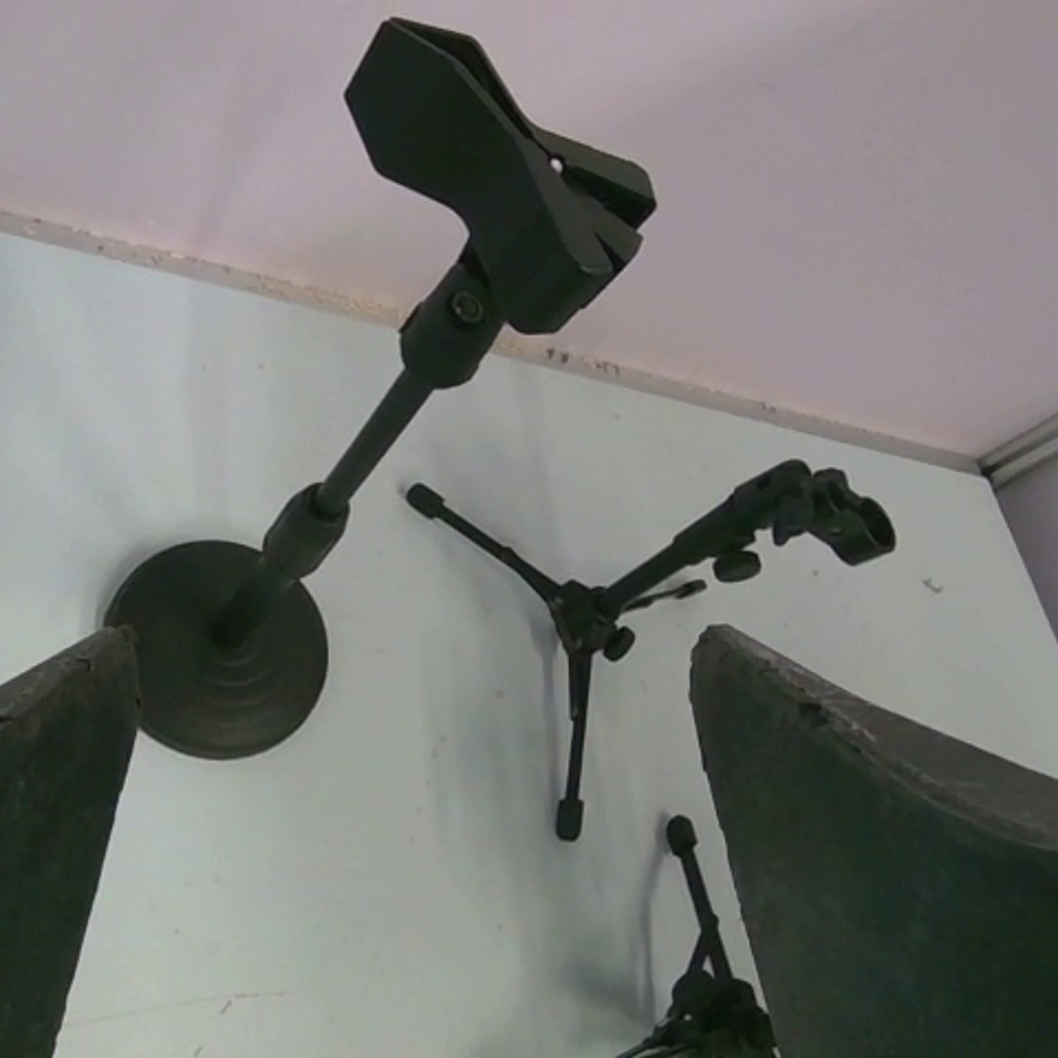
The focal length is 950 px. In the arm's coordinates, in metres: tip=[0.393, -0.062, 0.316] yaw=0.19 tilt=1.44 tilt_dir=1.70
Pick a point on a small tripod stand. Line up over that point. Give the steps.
Small tripod stand: pixel (796, 501)
Going straight down, the gripper lands at: (100, 940)
Gap right in the picture ≈ 0.241 m
Gap up in the picture ≈ 0.169 m
Picture right, in the arm's axes = (cos(yaw), sin(yaw)) = (cos(0.19), sin(0.19)) = (0.982, 0.189)
Picture up, in the arm's axes = (-sin(yaw), cos(yaw)) = (-0.189, 0.982)
Move = gap right × picture right + gap up × picture up = 0.241 × (0.982, 0.189) + 0.169 × (-0.189, 0.982) = (0.205, 0.212) m
Goal = tip + move = (0.393, -0.062) + (0.205, 0.212) = (0.598, 0.150) m
Length of the move = √(0.205² + 0.212²) = 0.295 m
Lined up before moving (within 0.02 m)? 0.295 ≥ 0.02, so no
